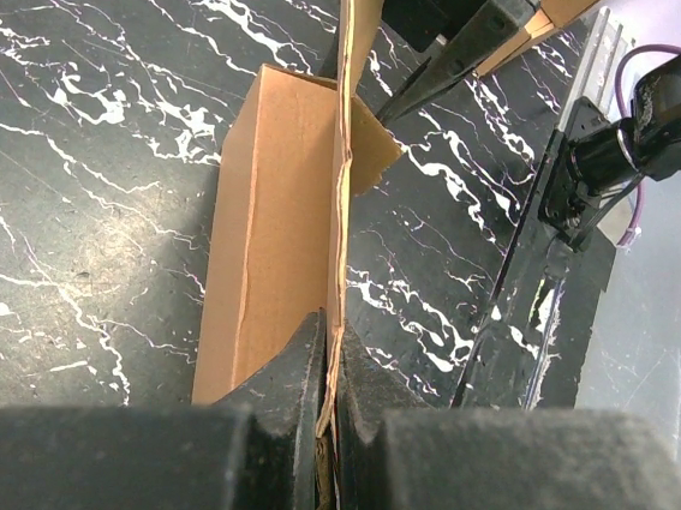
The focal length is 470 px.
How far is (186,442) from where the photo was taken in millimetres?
31

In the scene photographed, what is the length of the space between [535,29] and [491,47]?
0.263 m

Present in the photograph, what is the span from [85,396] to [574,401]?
1.318 feet

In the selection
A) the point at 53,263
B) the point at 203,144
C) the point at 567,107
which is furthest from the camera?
the point at 567,107

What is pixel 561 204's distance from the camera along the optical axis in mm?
489

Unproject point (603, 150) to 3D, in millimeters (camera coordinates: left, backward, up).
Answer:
(-263, -472, 104)

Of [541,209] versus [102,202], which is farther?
[541,209]

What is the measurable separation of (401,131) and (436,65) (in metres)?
0.161

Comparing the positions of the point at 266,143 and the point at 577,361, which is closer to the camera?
the point at 266,143

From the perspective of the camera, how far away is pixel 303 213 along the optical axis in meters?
0.205

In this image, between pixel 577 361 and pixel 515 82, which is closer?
pixel 577 361

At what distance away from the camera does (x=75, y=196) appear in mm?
271

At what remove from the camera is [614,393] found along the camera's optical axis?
461mm

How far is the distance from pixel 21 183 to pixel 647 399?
58.1cm

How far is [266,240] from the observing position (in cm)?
19.9

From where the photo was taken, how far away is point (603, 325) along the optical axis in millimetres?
480

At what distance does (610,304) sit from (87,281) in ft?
1.604

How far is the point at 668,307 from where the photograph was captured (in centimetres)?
54.9

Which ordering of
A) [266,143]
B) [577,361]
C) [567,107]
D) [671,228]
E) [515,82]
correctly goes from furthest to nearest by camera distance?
[671,228], [567,107], [515,82], [577,361], [266,143]

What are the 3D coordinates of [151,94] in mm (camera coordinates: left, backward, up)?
(125, -311, 106)

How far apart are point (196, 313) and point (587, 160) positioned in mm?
424

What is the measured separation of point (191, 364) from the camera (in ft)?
0.913

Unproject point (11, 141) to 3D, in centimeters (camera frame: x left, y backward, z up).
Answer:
(18.6, -26.3, 6.5)
